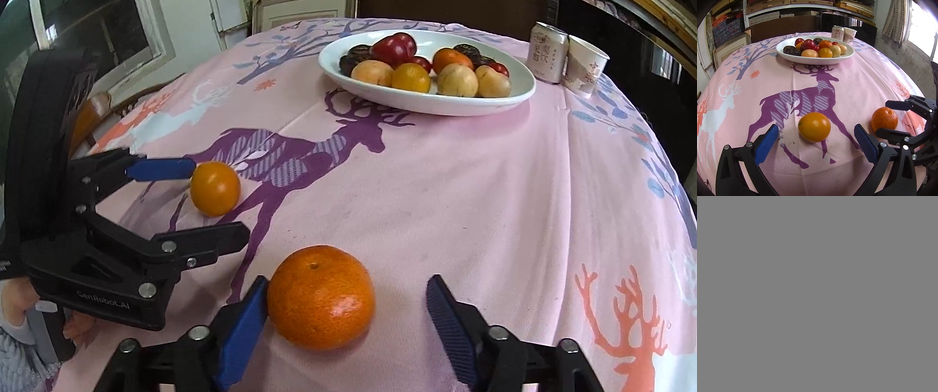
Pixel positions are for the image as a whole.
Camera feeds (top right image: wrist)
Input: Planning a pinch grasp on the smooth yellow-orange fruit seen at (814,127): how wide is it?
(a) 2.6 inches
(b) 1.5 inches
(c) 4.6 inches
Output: b
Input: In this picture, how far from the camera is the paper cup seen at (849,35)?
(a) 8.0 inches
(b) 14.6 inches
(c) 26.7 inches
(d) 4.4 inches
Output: b
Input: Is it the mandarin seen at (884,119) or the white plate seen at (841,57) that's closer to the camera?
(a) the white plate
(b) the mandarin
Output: b
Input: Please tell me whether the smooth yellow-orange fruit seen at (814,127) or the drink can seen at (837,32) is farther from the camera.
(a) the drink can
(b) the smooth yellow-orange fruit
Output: a
